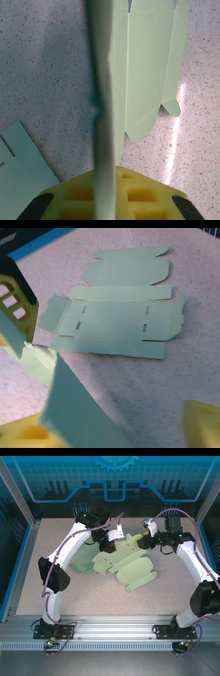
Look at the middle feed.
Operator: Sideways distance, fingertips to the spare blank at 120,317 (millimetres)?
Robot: 27mm left
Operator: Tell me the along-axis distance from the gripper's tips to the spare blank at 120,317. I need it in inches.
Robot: 13.4in
